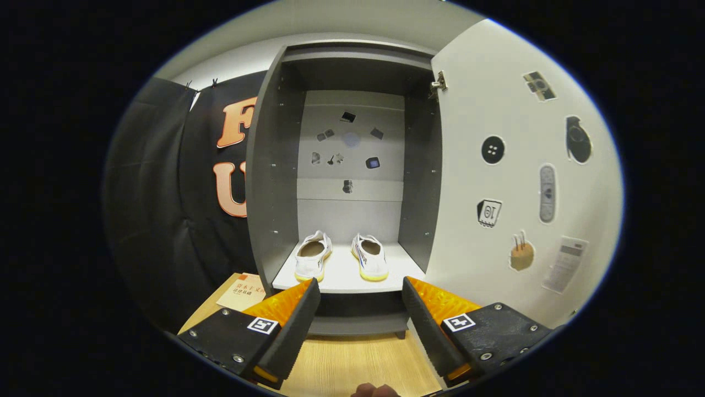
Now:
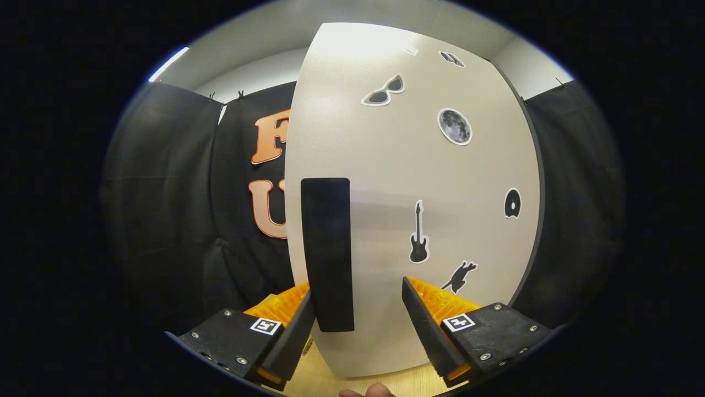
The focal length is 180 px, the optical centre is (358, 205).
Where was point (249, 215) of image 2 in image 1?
[213, 196]
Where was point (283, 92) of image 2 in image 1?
[252, 80]
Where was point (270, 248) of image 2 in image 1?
[232, 227]
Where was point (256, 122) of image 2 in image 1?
[225, 109]
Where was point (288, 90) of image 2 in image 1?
[257, 79]
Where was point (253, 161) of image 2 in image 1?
[218, 145]
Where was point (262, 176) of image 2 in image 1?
[226, 159]
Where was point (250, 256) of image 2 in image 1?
[214, 236]
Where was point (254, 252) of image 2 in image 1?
[217, 231]
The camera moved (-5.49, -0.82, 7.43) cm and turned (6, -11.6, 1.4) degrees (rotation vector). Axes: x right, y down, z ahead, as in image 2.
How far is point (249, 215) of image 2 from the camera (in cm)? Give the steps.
In image 1: (213, 196)
Lens distortion: too large to triangulate
Depth ~ 71.0 cm
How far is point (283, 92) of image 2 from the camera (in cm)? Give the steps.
In image 1: (252, 80)
Lens distortion: too large to triangulate
Depth ~ 73.8 cm
